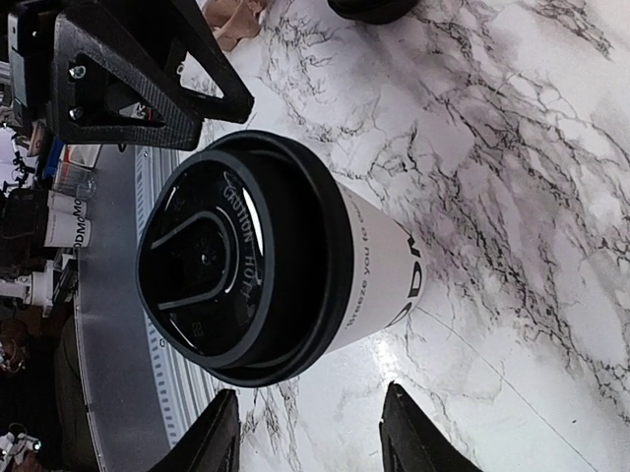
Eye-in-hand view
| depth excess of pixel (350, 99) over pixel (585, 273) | 10.8 centimeters. |
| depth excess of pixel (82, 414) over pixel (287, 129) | 33.7 centimeters. |
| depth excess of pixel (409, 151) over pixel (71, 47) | 10.1 centimeters. |
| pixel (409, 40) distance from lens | 20.7 centimeters. |
